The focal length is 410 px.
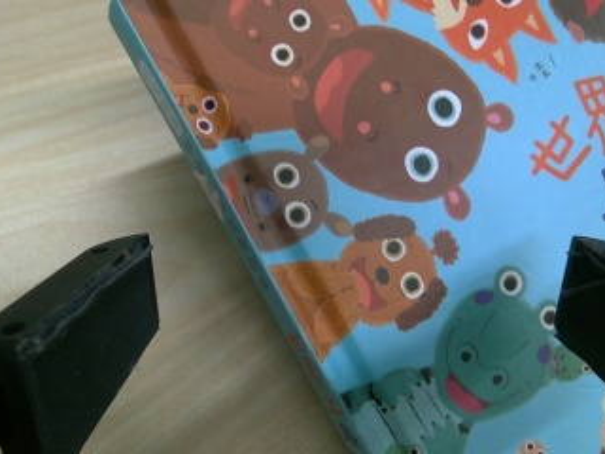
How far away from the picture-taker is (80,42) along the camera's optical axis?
15.0 centimetres

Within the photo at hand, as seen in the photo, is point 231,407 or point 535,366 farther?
point 231,407

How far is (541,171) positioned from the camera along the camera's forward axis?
0.092 m

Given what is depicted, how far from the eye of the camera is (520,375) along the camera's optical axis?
0.090m

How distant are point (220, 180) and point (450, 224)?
0.051 meters

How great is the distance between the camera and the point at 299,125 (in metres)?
0.094

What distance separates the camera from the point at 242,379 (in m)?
0.120

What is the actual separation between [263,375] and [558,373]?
0.078 metres

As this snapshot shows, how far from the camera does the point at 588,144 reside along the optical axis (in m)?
0.094

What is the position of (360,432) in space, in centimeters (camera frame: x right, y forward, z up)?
(1.2, 8.4, -4.3)

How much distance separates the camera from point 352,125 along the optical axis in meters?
0.088

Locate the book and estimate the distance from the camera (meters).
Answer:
[447,190], 0.089 meters

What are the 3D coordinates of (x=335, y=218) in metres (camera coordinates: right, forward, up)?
(0.007, 0.087, 0.002)

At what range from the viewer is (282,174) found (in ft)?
0.284

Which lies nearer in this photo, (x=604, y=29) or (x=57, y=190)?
(x=604, y=29)

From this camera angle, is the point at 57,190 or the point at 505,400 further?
the point at 57,190

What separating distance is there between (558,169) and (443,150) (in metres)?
0.029

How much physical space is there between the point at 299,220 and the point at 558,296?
2.45 inches
